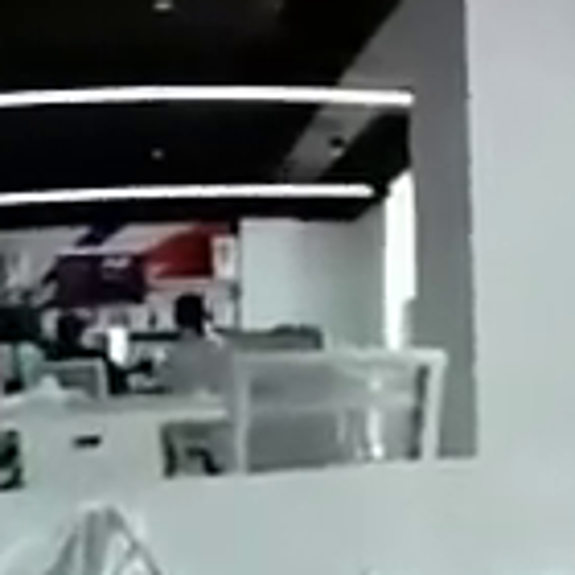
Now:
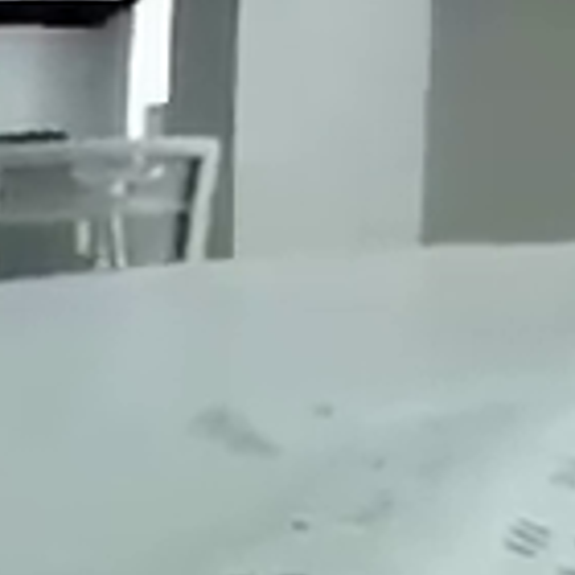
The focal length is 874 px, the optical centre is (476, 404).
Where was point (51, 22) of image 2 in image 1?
[306, 217]
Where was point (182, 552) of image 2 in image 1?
out of view
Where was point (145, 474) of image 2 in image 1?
out of view
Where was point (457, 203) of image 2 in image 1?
out of view
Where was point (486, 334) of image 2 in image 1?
out of view
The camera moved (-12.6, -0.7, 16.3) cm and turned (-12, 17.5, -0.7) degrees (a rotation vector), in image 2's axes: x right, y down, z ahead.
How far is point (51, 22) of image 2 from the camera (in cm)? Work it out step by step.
In image 1: (306, 217)
Lens distortion: too large to triangulate
Depth by eye ≈ 488.2 cm
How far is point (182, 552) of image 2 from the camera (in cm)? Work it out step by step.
In image 1: out of view, so can't triangulate
Depth by eye ≈ 23.6 cm
